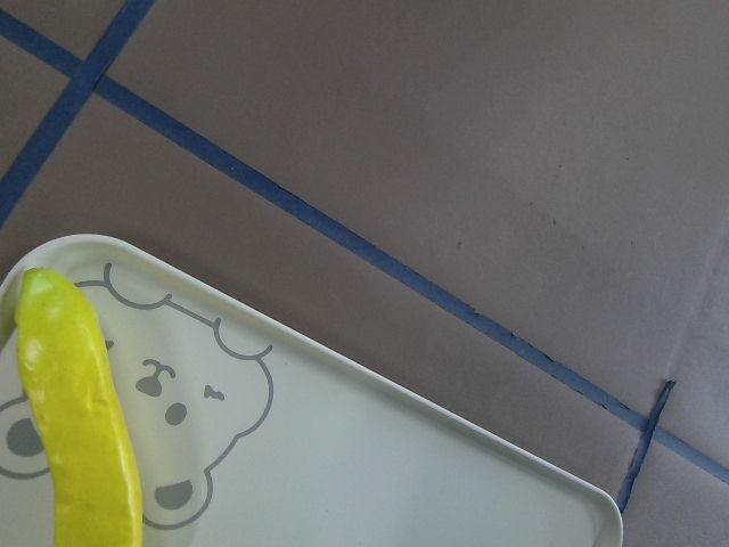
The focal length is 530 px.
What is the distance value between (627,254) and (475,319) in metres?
0.128

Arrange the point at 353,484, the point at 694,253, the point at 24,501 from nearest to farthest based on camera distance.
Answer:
1. the point at 24,501
2. the point at 353,484
3. the point at 694,253

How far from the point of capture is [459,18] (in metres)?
0.312

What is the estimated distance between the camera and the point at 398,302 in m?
0.295

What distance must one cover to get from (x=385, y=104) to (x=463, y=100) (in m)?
0.051

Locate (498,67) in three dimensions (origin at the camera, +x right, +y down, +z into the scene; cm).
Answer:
(8.1, -12.7, 32.2)

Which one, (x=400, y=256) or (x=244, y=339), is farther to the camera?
(x=400, y=256)

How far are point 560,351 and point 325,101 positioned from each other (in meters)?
0.210

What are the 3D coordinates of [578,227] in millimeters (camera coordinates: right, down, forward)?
(138, -32, 344)

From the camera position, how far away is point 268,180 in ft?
0.881

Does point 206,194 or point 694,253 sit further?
point 694,253

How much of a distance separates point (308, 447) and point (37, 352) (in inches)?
5.24

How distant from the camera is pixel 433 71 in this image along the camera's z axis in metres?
0.305

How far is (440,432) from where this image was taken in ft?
0.991

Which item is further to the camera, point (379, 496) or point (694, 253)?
point (694, 253)

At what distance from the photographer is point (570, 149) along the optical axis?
1.122 ft

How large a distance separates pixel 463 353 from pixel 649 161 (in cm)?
19.8

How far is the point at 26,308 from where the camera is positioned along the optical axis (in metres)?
0.205

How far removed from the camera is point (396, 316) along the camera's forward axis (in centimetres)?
29.5

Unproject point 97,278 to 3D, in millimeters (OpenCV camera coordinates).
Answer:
(-120, 1, 237)

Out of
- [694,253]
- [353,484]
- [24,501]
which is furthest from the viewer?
[694,253]

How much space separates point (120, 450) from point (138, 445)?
0.090 feet

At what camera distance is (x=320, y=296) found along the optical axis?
278mm
